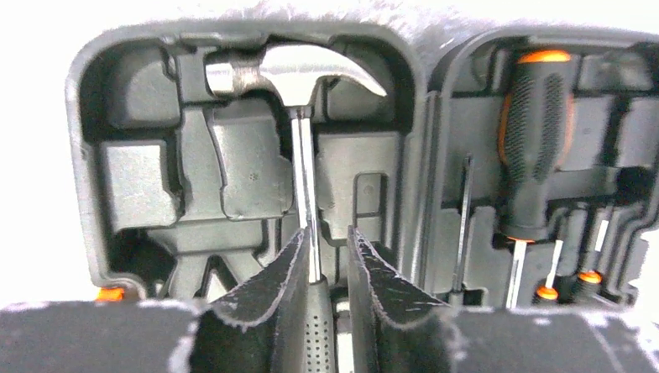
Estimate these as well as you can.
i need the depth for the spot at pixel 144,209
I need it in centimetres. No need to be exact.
16
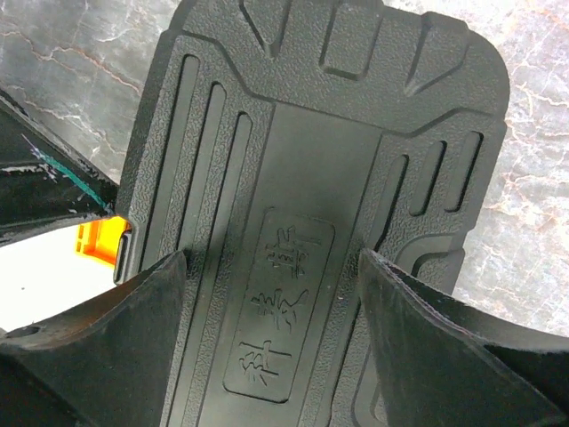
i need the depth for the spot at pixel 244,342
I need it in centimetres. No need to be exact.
15
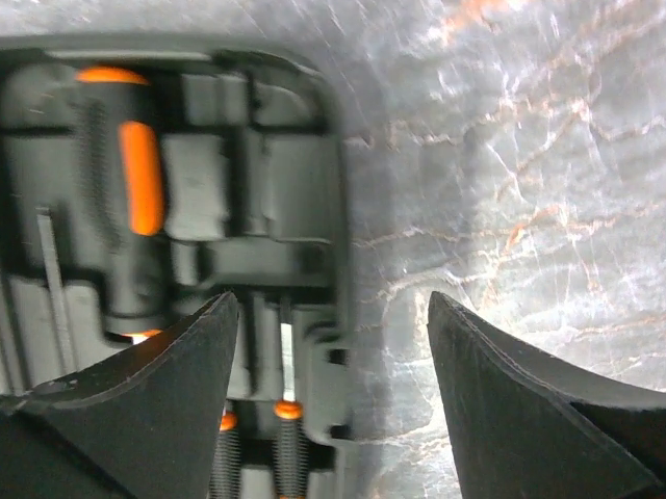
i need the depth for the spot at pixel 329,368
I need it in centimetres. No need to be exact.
17
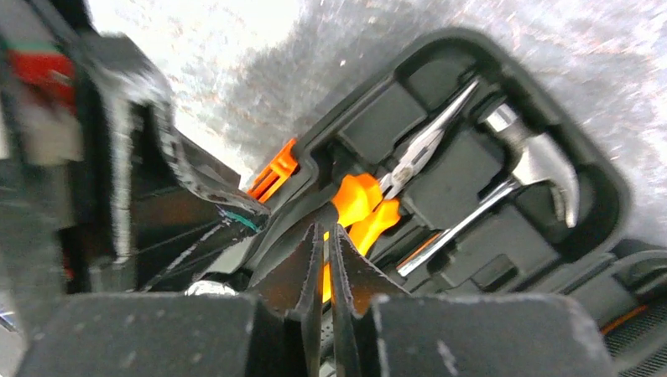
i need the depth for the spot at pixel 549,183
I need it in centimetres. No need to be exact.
19
